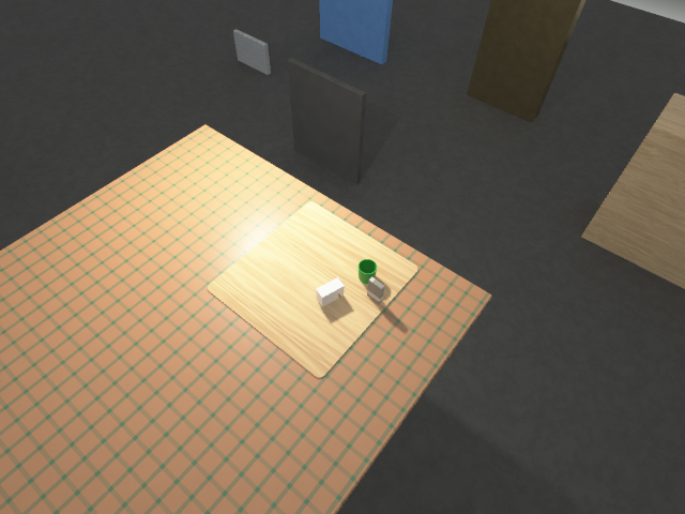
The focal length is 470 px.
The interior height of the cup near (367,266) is 42 mm.
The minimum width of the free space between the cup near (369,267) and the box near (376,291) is 22 mm.
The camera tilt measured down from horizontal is 52 deg.
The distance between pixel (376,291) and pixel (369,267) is 93 mm.
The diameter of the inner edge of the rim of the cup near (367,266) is 43 mm.
